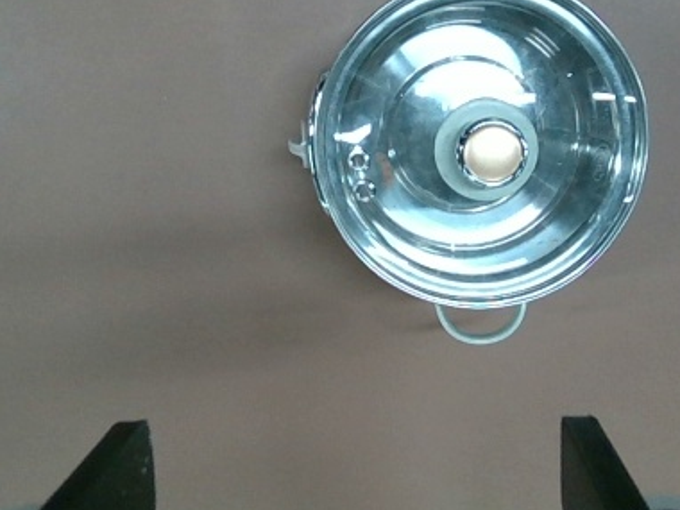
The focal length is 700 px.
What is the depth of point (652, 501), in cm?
67.4
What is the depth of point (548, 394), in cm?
65.7
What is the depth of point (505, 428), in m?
0.660
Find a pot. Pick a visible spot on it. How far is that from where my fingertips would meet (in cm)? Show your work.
Where the fingertips would meet: at (358, 430), depth ≈ 16.4 cm
Pot: at (484, 160), depth ≈ 44.6 cm
Forward = object depth - fingertip depth = 44.6 - 16.4 = 28.2 cm
Right of the fingertips ≈ 6.2 cm
Down from the fingertips ≈ -7.1 cm
Total distance = √(forward² + right² + down²) = √(28.2² + 6.2² + (-7.1)²) = 29.7 cm
